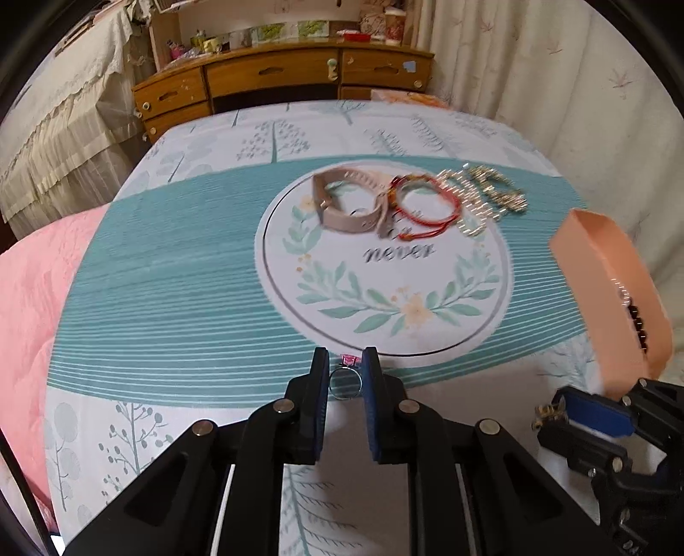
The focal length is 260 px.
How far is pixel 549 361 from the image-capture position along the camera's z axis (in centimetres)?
13.8

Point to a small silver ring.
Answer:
(346, 383)

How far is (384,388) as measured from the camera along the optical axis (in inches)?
3.47

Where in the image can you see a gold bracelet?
(500,193)

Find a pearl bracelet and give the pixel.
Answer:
[467,213]

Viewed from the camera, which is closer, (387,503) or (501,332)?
(387,503)

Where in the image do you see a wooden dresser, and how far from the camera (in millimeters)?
(278, 81), 702 millimeters

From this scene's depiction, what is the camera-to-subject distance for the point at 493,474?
4.6cm

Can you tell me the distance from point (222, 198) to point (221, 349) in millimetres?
143

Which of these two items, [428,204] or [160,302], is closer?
[160,302]

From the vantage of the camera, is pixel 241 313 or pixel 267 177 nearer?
pixel 241 313

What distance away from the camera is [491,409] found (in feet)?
0.409

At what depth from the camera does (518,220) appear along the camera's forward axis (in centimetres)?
21.1

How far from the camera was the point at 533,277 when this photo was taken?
175mm

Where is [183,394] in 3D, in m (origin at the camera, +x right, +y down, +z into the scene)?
(-0.092, 0.061, 0.125)

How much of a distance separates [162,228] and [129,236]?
0.146 feet

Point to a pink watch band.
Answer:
(346, 205)

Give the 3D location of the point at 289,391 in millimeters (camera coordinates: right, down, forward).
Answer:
(-19, 37, 89)

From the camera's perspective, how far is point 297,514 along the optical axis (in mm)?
96

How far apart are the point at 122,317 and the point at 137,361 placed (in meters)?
0.043

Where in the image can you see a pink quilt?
[29, 299]

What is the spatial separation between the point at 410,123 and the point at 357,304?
0.301 m

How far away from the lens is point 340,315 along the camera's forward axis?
0.511ft
